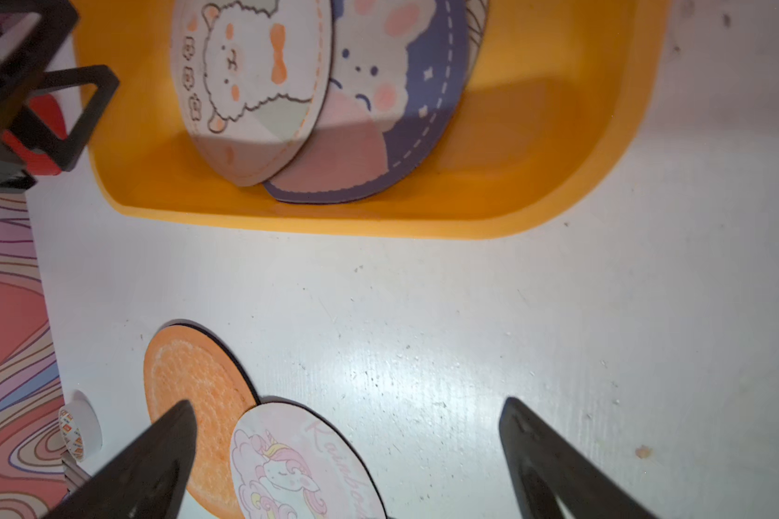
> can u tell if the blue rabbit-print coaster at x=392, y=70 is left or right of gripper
right
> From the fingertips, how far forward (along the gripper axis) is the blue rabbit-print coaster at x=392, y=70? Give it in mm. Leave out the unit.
161
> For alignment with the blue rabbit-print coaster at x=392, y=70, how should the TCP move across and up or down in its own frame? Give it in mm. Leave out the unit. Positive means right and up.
22, 88
